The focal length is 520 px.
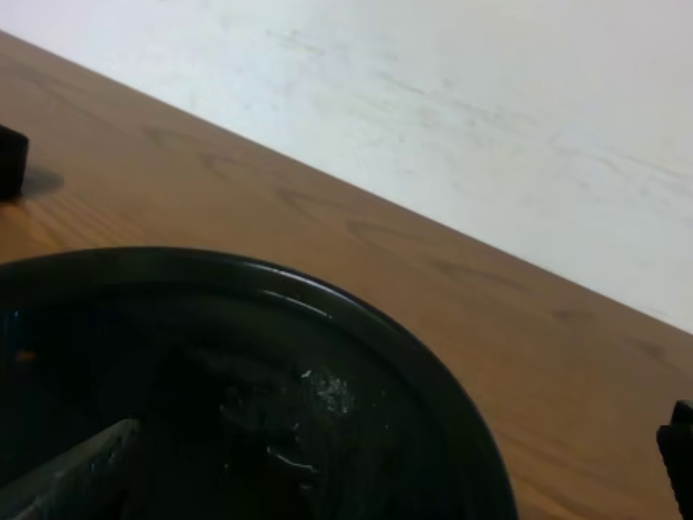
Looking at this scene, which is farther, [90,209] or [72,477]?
[90,209]

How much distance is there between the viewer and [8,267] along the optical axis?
35.2 cm

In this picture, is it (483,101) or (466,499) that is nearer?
(466,499)

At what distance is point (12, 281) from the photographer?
1.135 feet

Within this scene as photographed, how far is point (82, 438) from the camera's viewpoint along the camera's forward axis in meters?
0.276

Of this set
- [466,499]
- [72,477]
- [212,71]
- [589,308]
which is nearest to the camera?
[72,477]

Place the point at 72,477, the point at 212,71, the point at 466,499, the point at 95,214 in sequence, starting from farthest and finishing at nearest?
1. the point at 212,71
2. the point at 95,214
3. the point at 466,499
4. the point at 72,477

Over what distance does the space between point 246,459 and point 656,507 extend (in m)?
0.267

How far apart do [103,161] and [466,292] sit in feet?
1.291

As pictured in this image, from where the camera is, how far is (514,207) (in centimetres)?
59.4

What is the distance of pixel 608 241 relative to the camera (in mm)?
559

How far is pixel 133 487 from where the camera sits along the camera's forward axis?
95 mm

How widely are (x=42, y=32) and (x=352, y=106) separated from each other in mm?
520

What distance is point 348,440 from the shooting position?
1.023 ft

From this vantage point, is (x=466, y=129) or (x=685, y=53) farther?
(x=466, y=129)

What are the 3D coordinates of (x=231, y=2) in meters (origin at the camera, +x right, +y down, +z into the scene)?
(-0.141, -0.322, 0.665)

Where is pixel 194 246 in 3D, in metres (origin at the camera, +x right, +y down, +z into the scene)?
(-0.129, -0.012, 0.463)

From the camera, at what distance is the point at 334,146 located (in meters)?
0.668

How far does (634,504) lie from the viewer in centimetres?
32.0

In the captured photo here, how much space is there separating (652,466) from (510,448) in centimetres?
11.4

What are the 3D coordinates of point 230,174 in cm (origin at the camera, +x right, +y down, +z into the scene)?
(-13.1, -9.8, 60.8)

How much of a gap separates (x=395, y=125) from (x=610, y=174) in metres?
0.250

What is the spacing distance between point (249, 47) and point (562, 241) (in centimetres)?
45.7
